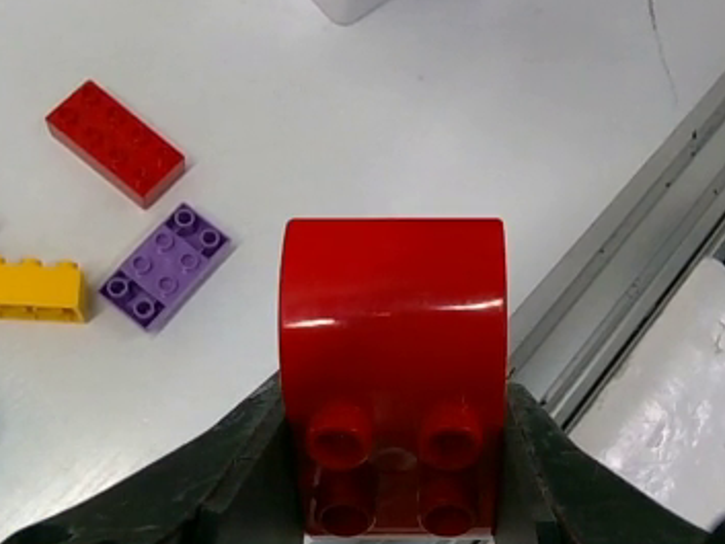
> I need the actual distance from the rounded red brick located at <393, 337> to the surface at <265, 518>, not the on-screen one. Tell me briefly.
Somewhere around 30 mm.
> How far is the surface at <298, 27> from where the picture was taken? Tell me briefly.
485 mm, roughly.
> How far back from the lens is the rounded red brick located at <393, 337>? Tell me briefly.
The camera is 112 mm from the rounded red brick located at <393, 337>.
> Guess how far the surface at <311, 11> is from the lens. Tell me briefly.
I'd estimate 490 mm.
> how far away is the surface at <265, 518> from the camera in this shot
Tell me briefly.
It's 109 mm away.
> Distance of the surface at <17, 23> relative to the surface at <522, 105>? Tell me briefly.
Roughly 289 mm in a straight line.
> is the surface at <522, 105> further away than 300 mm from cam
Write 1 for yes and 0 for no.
1
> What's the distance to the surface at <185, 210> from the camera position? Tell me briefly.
Depth: 415 mm.
